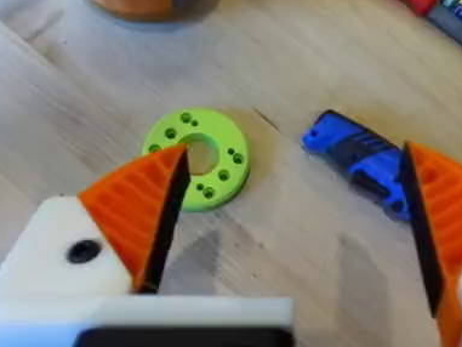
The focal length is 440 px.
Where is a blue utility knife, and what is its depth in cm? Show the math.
Pixel: (359, 157)
Endpoints: (351, 182), (384, 138)
Size in pixels = sqrt((384 - 351)**2 + (182 - 138)**2) = 55 px
Actual size ~ 4.8 cm
Distance = focal length * actual size / size in pixels = 440 * 4.8 / 55 = 38.4 cm
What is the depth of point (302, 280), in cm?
36.6
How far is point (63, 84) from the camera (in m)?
0.392
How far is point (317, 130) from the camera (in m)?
0.390
